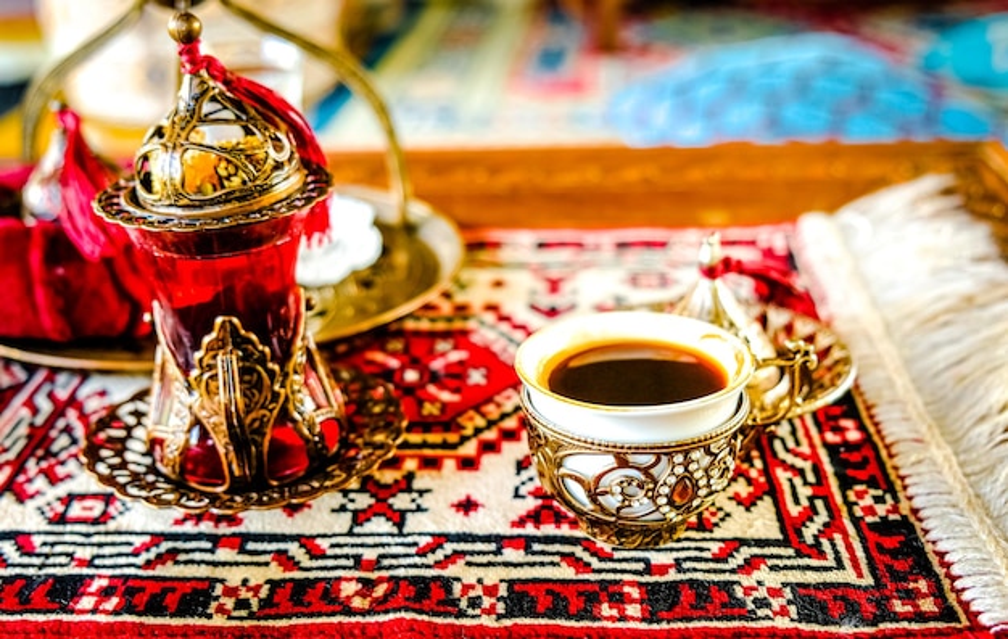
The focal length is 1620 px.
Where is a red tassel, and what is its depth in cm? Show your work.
Location: (268, 111)
Edge pixels: (198, 41), (327, 230)
Size in the image = sqrt((327 - 198)**2 + (230 - 41)**2) = 229 px
Real size ~ 7.0 cm
Depth = focal length * real size / size in the image = 1620 * 7.0 / 229 = 49.5 cm
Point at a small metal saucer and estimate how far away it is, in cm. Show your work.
Location: (156, 490)
Edge pixels: (89, 470), (401, 435)
Size in the image = sqrt((401 - 89)**2 + (470 - 435)**2) = 314 px
Real size ~ 10.3 cm
Depth = focal length * real size / size in the image = 1620 * 10.3 / 314 = 53.1 cm
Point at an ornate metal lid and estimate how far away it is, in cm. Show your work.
Location: (213, 161)
Edge pixels: (99, 195), (324, 168)
Size in the image = sqrt((324 - 99)**2 + (195 - 168)**2) = 227 px
Real size ~ 6.7 cm
Depth = focal length * real size / size in the image = 1620 * 6.7 / 227 = 47.8 cm
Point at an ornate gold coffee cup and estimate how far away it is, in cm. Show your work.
Location: (641, 417)
Edge pixels: (528, 440), (812, 362)
Size in the image = sqrt((812 - 528)**2 + (440 - 362)**2) = 295 px
Real size ~ 8.6 cm
Depth = focal length * real size / size in the image = 1620 * 8.6 / 295 = 47.2 cm
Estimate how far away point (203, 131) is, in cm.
47.6
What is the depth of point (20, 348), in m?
0.606
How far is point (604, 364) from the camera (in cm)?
49.9
